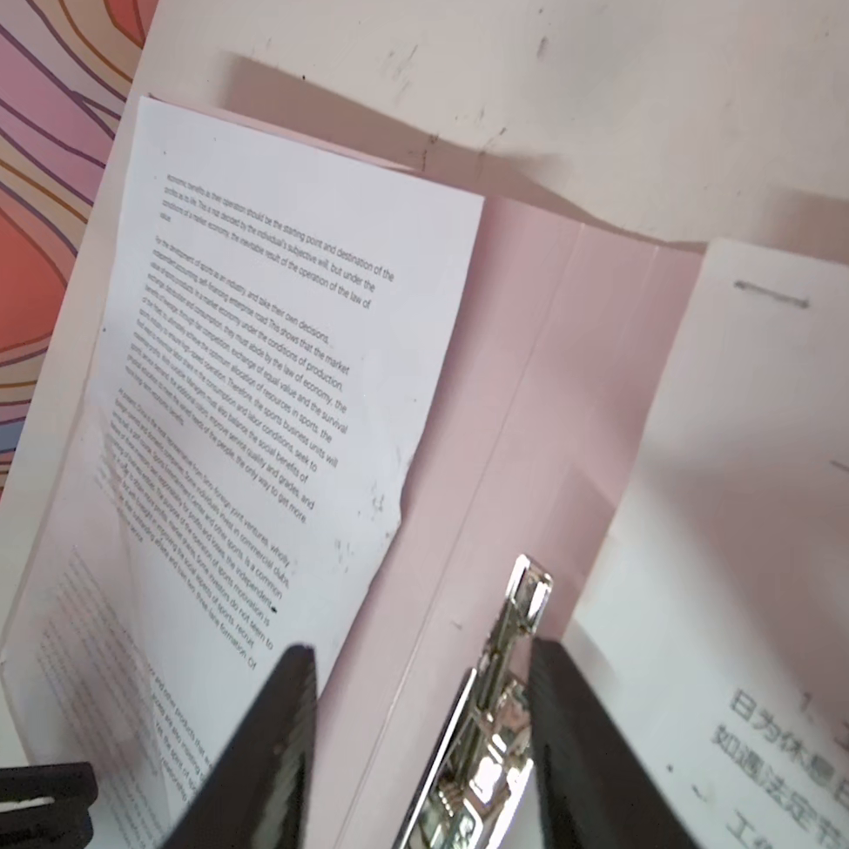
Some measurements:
[request] Lateral shift needed to align the end effector with the metal clip at (501, 690)?
[reply] Roughly 2.3cm to the right for the metal clip at (501, 690).
[request] From the fingertips, how far forward (along the gripper axis) is the metal clip at (501, 690)?
[reply] Still 3.5cm.
[request] vertical offset, wrist-cam image, gripper line to the metal clip at (501, 690)
[reply] You need 5.5cm down.
